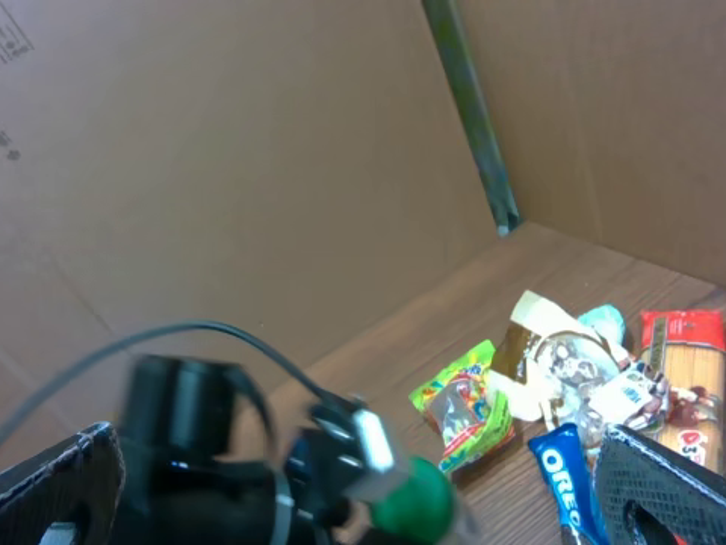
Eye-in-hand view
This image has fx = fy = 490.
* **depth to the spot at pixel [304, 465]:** 33 centimetres
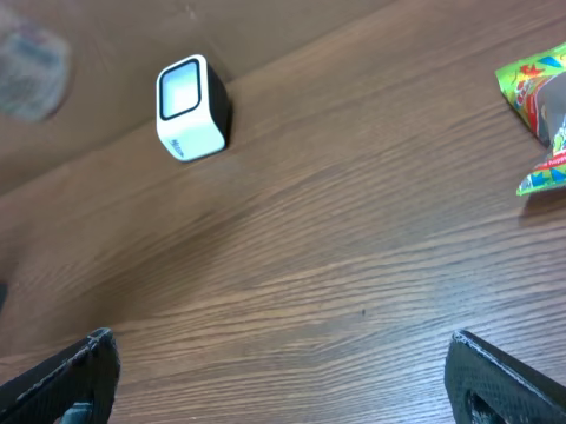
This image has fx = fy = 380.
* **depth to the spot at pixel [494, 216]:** 33 centimetres
